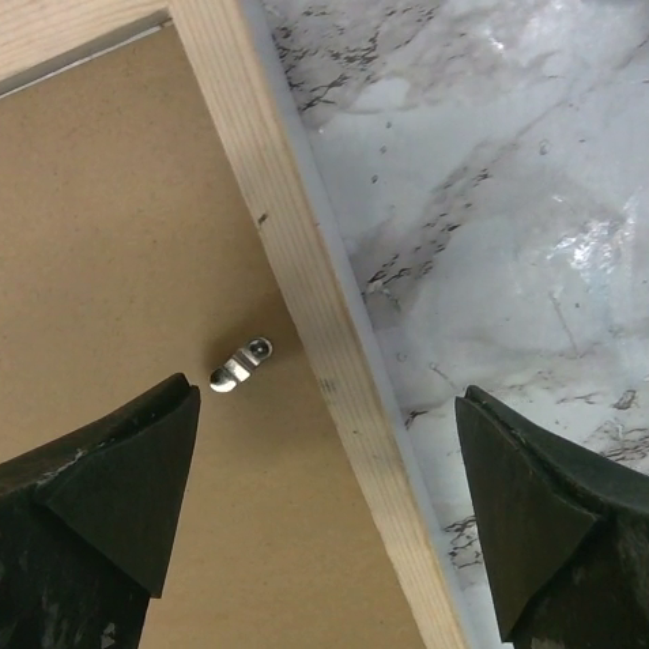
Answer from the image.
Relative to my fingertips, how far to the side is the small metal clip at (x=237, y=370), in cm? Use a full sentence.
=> The lateral shift required before the jaws line up with the small metal clip at (x=237, y=370) is 2.6 cm to the left.
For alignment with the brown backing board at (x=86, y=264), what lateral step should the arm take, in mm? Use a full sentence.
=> The off-center distance of the brown backing board at (x=86, y=264) from the gripper centerline is 68 mm to the left.
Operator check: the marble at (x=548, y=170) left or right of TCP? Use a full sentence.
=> The lateral correction needed for the marble at (x=548, y=170) is to the right.
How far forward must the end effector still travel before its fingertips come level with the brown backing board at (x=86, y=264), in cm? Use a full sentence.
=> Along the tool axis, the brown backing board at (x=86, y=264) sits beyond the tool tip by 3.0 cm.
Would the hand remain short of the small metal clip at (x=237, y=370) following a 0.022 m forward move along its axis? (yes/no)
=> No
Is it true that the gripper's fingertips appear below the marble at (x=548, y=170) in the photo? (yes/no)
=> Yes.
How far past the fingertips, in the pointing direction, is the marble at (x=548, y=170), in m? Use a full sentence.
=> Measured along the approach axis, the fingertips are short of the marble at (x=548, y=170) by 0.037 m.
